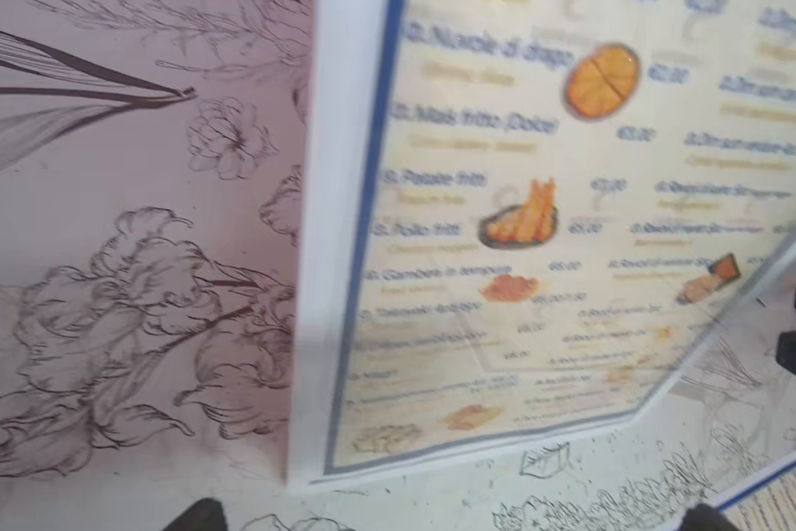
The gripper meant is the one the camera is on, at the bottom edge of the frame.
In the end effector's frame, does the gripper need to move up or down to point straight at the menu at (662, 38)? up
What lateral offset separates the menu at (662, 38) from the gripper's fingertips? right: 5.3 centimeters
